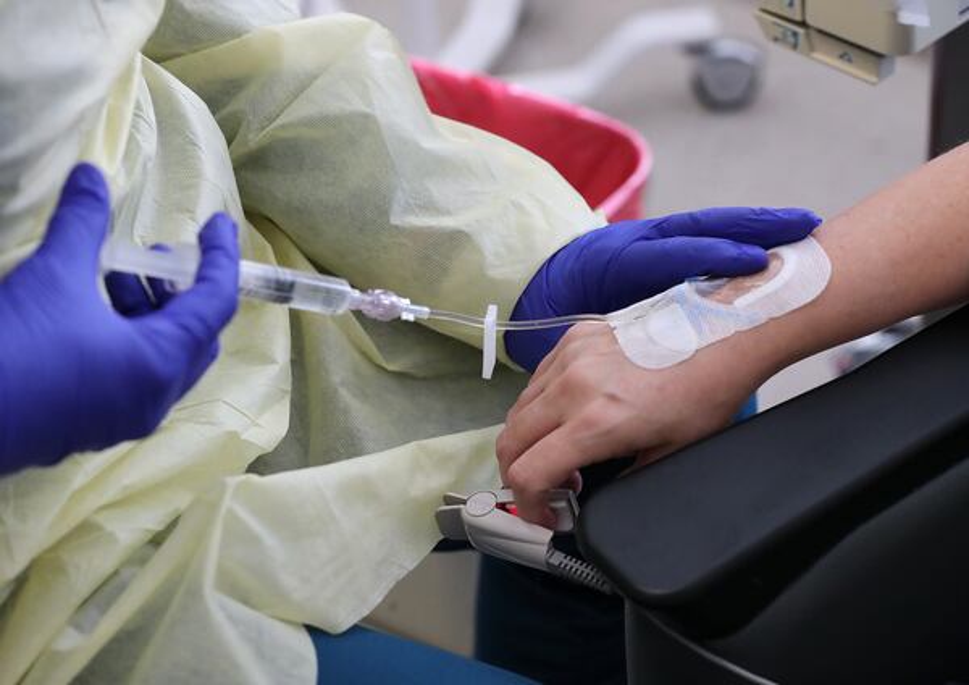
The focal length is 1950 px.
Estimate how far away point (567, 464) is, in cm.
89.5
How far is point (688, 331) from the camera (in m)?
0.920
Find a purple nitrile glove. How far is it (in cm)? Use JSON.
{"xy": [646, 265], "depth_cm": 97.3}
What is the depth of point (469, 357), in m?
1.064
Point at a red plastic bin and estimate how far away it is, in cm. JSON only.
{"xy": [549, 134], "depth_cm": 161.7}
